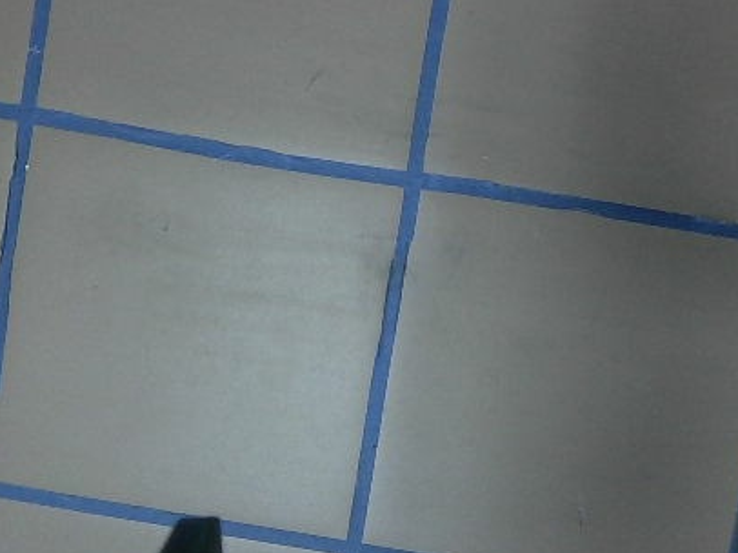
**Question:** Does point 249,544 fall at a range of less than 30cm from the camera? Return JSON.
**Answer:** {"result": false}

**Question:** Between point 235,46 and point 9,57, what's the distance (centimetres)? Return JSON.
**Answer:** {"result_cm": 14.0}

**Question:** Would you say point 191,197 sits under 20cm away from the camera? Return JSON.
**Answer:** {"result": false}

**Question:** Depth to point 462,77, please. (in centimetres) Return JSON.
**Answer:** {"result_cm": 50.9}

**Question:** Is the separation between point 9,57 and the camera under 100cm? Return JSON.
**Answer:** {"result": true}

**Question:** Estimate how far from the lens point 235,46 is. (in centimetres) Return JSON.
**Answer:** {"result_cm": 51.5}

